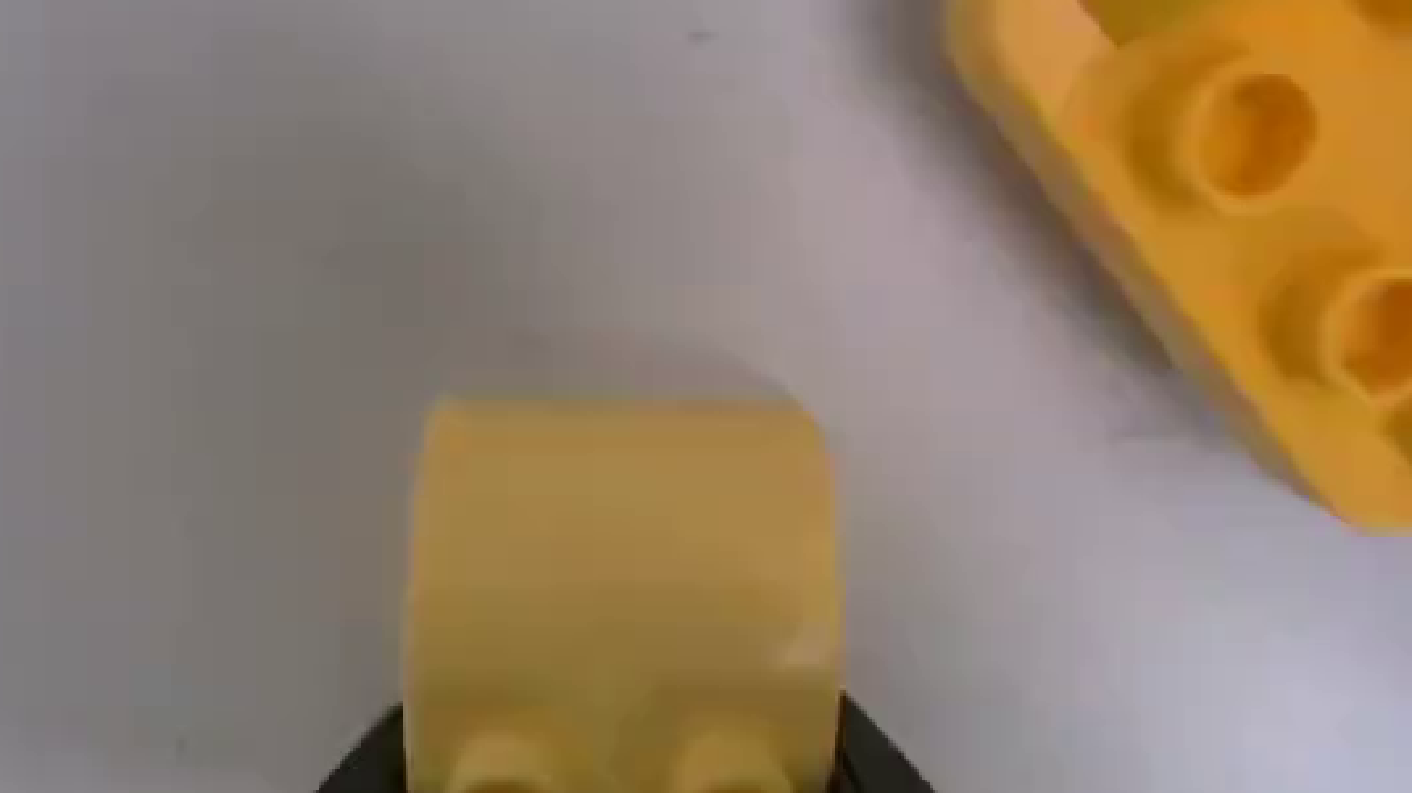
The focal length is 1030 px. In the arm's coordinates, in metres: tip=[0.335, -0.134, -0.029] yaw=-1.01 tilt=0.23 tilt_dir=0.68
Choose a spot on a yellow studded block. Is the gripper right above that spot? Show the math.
Yellow studded block: pixel (620, 554)
Going straight down, the gripper lands at: (620, 752)
Gap right in the image ≈ 0.001 m
Gap up in the image ≈ 0.028 m
Image right, in the arm's axes = (cos(yaw), sin(yaw)) = (cos(-1.01), sin(-1.01)) = (0.532, -0.847)
Image up, in the arm's axes = (-sin(yaw), cos(yaw)) = (0.847, 0.532)
Move = gap right × image right + gap up × image up = 0.001 × (0.532, -0.847) + 0.028 × (0.847, 0.532) = (0.024, 0.014) m
Goal = tip + move = (0.335, -0.134) + (0.024, 0.014) = (0.359, -0.120) m
Length of the move = √(0.024² + 0.014²) = 0.028 m
Lined up (within 0.02 m)? 0.028 ≥ 0.02, so no
